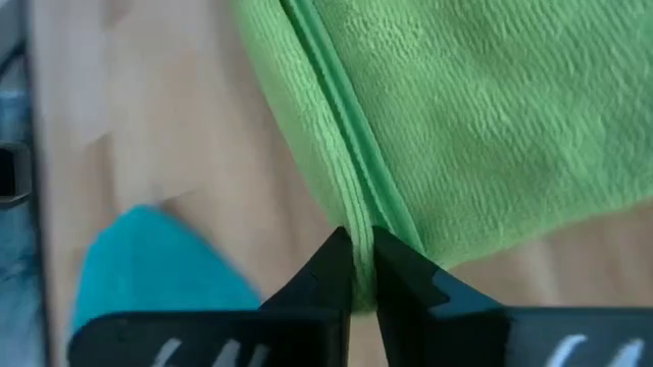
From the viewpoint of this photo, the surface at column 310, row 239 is 13.4 centimeters away.
